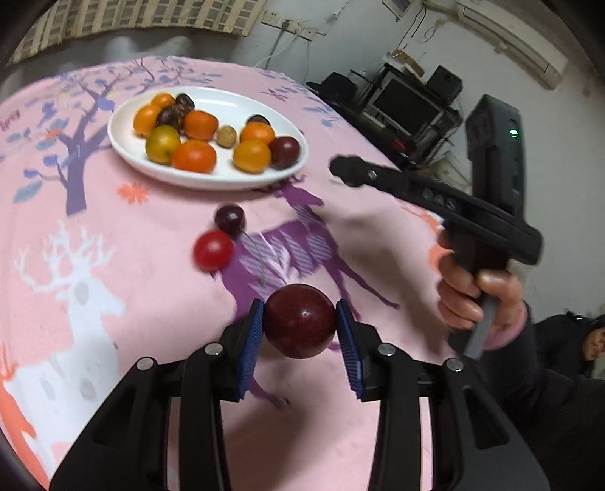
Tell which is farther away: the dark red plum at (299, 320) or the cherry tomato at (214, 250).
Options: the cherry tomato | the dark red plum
the cherry tomato
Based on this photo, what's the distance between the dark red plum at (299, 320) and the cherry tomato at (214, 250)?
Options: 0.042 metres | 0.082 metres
0.082 metres
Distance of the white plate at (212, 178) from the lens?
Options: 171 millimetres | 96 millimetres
171 millimetres
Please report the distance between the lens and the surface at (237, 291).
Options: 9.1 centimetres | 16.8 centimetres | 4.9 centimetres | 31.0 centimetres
16.8 centimetres
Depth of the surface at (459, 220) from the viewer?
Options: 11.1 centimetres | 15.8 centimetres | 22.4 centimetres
11.1 centimetres
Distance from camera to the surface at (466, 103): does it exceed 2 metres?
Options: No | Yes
No
